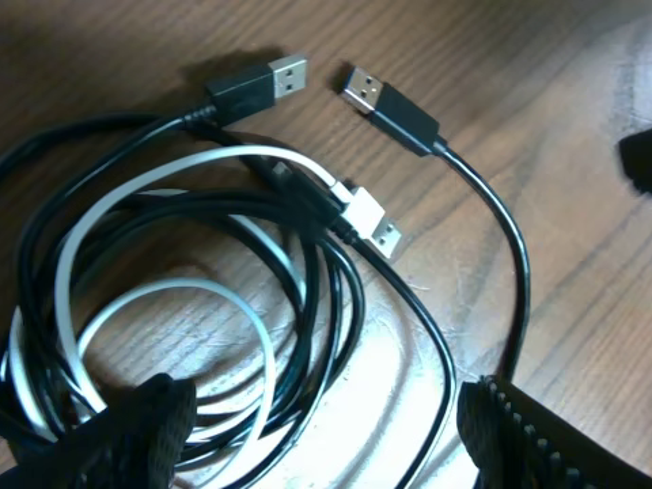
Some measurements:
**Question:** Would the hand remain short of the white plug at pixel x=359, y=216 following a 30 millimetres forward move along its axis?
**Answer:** Yes.

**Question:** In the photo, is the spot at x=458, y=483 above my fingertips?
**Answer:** No.

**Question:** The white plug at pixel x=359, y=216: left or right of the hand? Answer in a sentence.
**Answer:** To line up with the white plug at pixel x=359, y=216, the gripper must shift right.

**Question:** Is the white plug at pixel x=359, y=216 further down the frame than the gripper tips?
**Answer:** No.

